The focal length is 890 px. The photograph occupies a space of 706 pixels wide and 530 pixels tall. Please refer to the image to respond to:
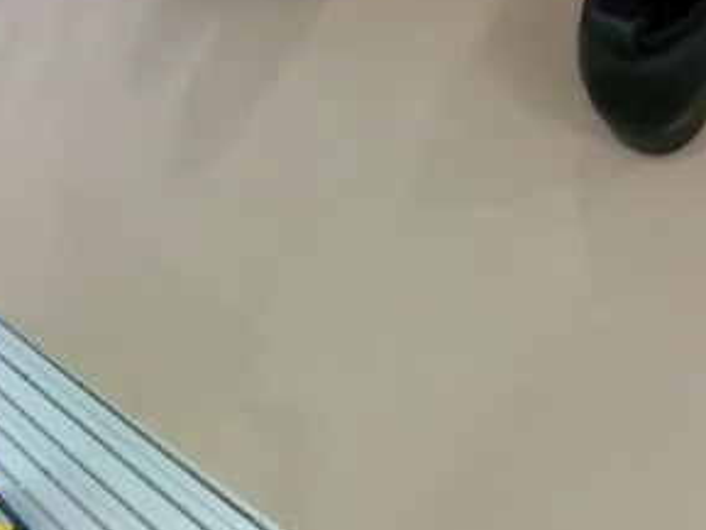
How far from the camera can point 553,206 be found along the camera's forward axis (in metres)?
0.504

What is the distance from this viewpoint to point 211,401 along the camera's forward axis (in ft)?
1.859

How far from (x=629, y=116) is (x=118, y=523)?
0.549 metres

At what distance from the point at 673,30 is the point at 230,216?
0.323 metres

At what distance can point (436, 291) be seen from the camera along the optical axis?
521 mm

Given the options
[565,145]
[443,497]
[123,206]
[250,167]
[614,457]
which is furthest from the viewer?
[123,206]

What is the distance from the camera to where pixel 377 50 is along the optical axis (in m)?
0.597

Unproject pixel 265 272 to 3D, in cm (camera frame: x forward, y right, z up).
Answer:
(58.0, -5.7, -0.4)

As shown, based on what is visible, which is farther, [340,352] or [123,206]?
[123,206]

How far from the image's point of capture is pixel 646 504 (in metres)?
0.426

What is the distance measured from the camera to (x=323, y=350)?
21.29 inches

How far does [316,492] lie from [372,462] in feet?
0.131

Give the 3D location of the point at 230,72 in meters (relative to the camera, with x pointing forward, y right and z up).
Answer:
(0.654, -0.089, 0.146)

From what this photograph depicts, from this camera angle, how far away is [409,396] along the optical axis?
50.6 cm

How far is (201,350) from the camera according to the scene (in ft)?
1.916

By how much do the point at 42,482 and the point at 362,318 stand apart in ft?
1.429

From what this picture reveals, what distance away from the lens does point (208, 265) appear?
0.604 meters

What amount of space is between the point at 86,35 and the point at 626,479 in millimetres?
585

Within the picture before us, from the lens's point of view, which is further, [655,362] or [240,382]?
[240,382]

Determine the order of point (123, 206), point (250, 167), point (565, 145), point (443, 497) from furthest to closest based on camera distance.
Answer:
1. point (123, 206)
2. point (250, 167)
3. point (565, 145)
4. point (443, 497)

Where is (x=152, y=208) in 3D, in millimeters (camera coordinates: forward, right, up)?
(646, -147, 43)

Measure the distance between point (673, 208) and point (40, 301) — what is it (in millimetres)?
473
